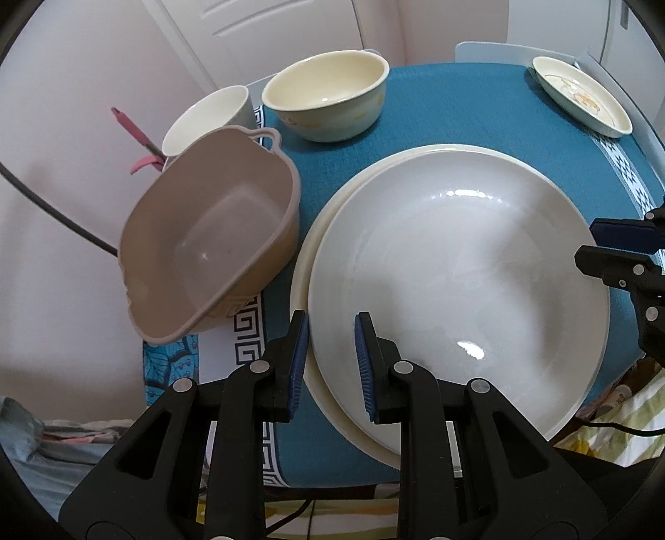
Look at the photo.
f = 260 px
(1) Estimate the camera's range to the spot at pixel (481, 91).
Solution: 23 centimetres, roughly.
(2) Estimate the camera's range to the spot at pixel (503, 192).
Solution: 14 centimetres, roughly.
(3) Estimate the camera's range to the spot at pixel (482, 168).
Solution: 14 centimetres, roughly.
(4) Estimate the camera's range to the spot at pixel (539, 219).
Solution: 13 centimetres, roughly.
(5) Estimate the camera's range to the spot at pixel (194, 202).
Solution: 23 centimetres, roughly.
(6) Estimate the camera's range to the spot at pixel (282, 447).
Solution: 15 centimetres, roughly.
